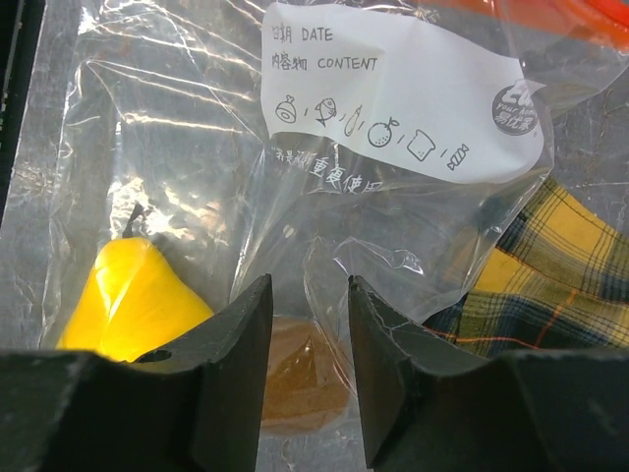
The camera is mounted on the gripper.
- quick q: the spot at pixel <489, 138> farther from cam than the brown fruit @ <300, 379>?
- no
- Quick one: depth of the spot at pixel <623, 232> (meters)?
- 0.257 m
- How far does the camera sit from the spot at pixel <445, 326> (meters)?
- 0.238 m
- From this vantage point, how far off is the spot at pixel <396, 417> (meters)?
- 0.065 m
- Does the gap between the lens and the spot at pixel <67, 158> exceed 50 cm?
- no
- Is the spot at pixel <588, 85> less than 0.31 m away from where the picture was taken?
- yes
